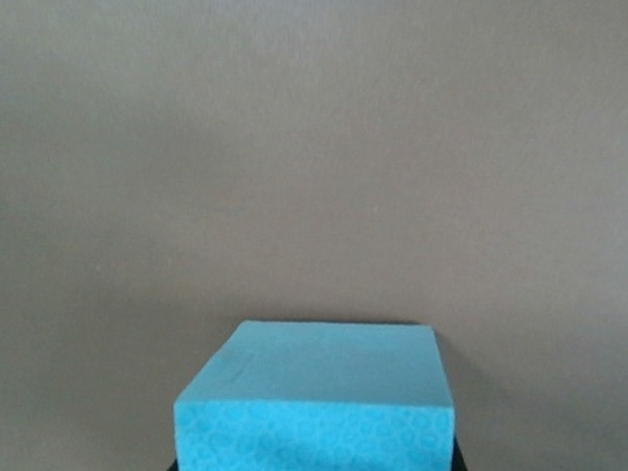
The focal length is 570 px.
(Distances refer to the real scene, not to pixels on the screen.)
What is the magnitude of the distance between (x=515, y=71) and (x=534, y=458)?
123mm

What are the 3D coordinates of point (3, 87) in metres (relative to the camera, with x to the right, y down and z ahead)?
(-0.094, -0.045, 0.183)

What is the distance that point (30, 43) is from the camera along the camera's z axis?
0.591 ft

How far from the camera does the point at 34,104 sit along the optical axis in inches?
7.18

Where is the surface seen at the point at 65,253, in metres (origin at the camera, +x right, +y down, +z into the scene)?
(-0.078, 0.006, 0.187)

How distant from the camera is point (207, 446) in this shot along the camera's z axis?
120 millimetres

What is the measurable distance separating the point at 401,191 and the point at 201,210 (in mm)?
62

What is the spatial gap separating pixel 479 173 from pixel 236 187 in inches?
2.92

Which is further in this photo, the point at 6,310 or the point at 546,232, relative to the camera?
the point at 6,310

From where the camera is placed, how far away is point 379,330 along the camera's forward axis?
16.7 centimetres

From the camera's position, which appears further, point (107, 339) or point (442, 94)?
point (107, 339)

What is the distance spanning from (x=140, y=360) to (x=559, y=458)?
140mm

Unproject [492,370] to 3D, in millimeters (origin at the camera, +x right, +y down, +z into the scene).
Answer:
(57, 43, 175)

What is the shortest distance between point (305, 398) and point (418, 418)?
2.4 centimetres

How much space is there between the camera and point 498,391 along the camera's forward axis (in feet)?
0.576

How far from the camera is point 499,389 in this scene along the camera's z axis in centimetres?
17.6

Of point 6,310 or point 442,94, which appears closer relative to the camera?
point 442,94

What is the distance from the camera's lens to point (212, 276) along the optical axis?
18.2 centimetres

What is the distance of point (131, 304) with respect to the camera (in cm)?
18.6

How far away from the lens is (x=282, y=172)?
176mm

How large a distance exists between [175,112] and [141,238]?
4.1cm
